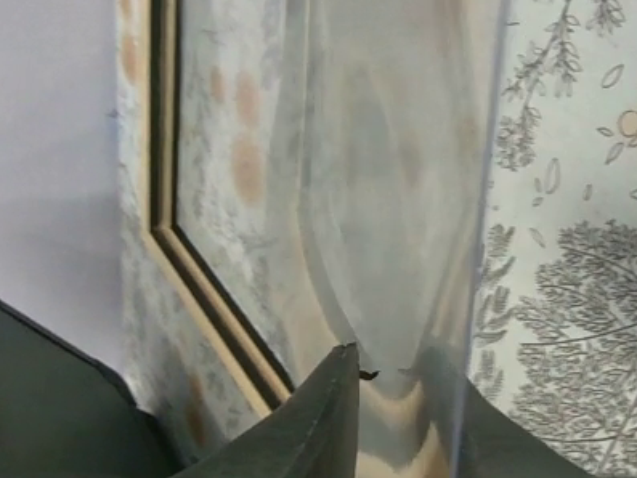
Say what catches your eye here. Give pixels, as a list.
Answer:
- clear pane (411,125)

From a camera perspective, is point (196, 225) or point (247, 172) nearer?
point (247, 172)

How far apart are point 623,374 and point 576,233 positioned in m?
0.045

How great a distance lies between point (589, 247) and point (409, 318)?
0.099 m

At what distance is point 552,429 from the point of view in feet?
0.737

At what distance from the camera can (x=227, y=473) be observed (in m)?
0.080

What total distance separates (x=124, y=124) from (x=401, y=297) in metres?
0.375

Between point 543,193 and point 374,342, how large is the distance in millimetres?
125

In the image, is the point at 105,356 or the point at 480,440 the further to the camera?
the point at 105,356

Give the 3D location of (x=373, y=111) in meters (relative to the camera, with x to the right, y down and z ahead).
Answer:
(0.023, -0.051, 0.283)

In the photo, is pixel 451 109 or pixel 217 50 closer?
pixel 451 109

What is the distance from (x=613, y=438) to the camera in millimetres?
203

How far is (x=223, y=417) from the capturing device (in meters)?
0.504

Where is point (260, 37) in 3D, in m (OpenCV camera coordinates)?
(-0.028, -0.100, 0.358)

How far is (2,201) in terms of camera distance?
596 millimetres

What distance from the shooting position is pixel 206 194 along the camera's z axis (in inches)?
17.96

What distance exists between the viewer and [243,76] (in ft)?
1.255

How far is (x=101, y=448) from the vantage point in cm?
50.4
